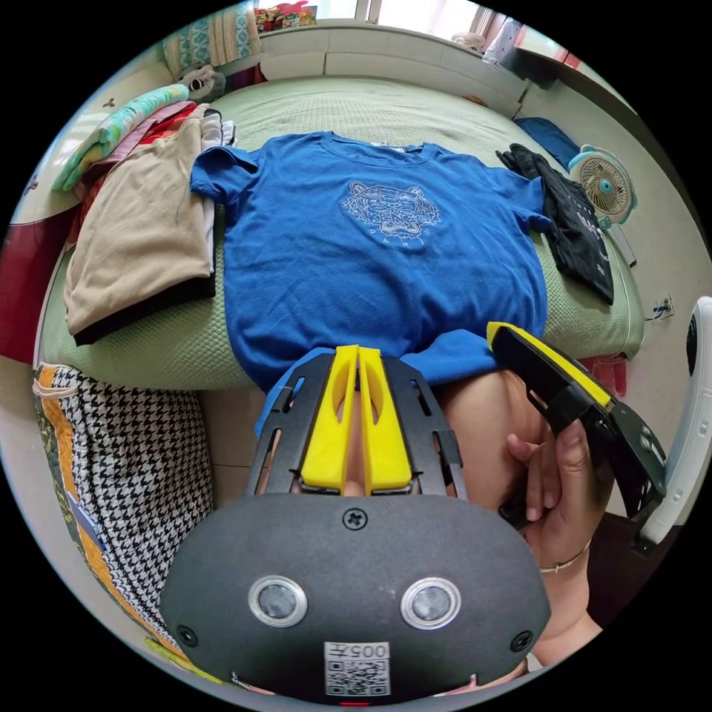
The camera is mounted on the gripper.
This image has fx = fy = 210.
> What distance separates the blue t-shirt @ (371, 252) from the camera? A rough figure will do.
0.21 metres
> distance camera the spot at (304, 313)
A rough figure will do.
0.21 metres
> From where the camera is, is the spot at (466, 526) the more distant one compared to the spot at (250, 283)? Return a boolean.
False
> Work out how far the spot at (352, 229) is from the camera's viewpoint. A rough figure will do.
0.22 metres
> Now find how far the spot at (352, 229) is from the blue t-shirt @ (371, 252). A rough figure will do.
0.04 metres
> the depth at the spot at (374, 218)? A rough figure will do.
0.22 metres
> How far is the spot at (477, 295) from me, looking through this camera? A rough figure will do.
0.22 metres
